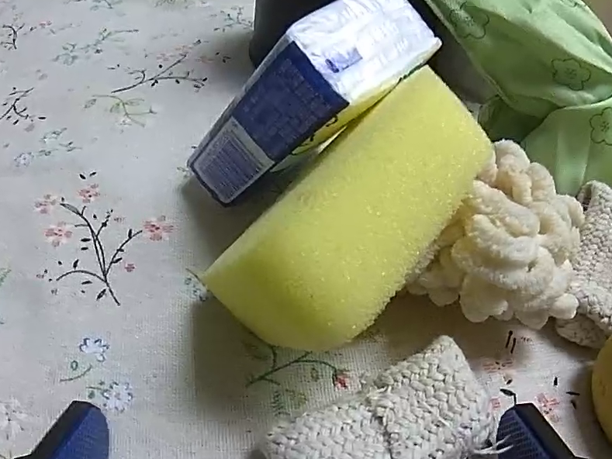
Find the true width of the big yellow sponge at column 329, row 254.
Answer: ~2.7 cm
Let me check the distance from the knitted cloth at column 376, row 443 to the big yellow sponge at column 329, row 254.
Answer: ~4.3 cm
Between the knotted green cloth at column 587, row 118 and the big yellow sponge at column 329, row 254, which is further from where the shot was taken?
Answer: the knotted green cloth
